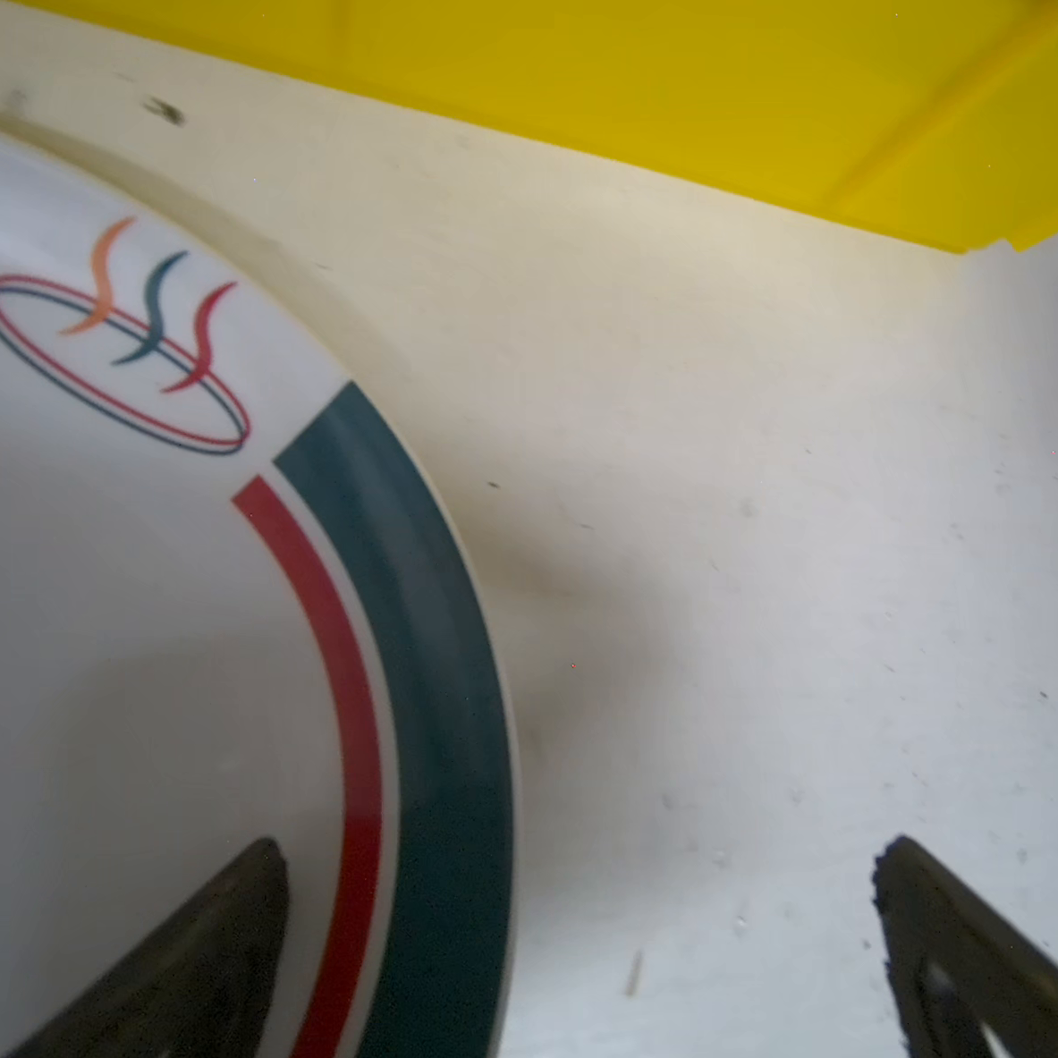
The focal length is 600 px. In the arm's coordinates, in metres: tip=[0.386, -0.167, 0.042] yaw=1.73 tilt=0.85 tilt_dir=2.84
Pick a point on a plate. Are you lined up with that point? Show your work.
Plate: at (121, 735)
Going straight down, the gripper lands at: (505, 837)
Offset right in the picture ≈ -0.066 m
Offset up in the picture ≈ 0.020 m
Picture right, in the arm's axes = (cos(yaw), sin(yaw)) = (cos(1.73), sin(1.73)) = (-0.159, 0.987)
Picture up, in the arm's axes = (-sin(yaw), cos(yaw)) = (-0.987, -0.159)
Move = offset right * picture right + offset up * picture up = -0.066 * (-0.159, 0.987) + 0.020 * (-0.987, -0.159) = (-0.009, -0.068) m
New position = tip + move = (0.386, -0.167) + (-0.009, -0.068) = (0.377, -0.235) m
Length of the move = sqrt((-0.009)^2 + (-0.068)^2) = 0.069 m
Lined up (within 0.02 m)? 0.069 >= 0.02, so no
